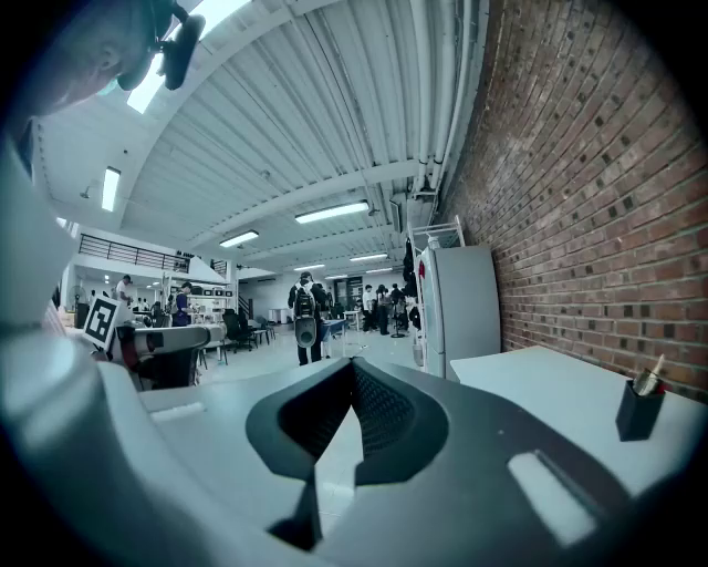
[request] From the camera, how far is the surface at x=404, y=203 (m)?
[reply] 2.54 metres
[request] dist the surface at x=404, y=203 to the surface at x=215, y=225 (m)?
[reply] 3.87 metres
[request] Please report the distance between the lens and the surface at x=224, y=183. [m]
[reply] 1.94 metres
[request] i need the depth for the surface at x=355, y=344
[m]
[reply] 4.07 metres
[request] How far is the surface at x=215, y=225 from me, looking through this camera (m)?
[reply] 2.94 metres
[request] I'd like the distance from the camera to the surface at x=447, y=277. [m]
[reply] 1.21 metres
